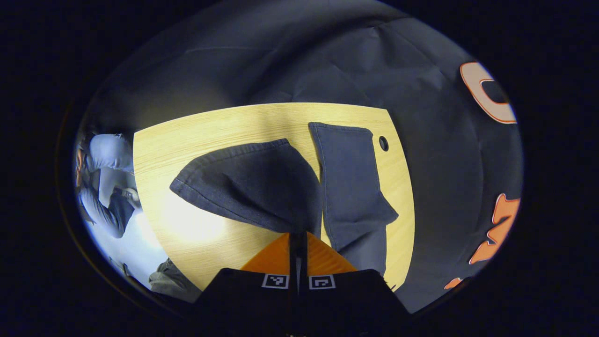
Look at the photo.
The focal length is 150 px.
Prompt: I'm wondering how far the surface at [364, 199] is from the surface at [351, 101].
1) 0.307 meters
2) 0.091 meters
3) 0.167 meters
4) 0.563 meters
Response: 4) 0.563 meters

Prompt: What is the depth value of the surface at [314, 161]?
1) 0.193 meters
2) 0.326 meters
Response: 2) 0.326 meters

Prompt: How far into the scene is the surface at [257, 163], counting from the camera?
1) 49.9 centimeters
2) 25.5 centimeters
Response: 2) 25.5 centimeters

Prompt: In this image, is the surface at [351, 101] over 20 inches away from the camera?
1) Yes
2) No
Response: 1) Yes

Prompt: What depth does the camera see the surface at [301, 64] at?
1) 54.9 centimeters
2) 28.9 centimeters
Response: 1) 54.9 centimeters

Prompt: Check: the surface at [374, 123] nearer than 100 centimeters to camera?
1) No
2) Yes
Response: 2) Yes

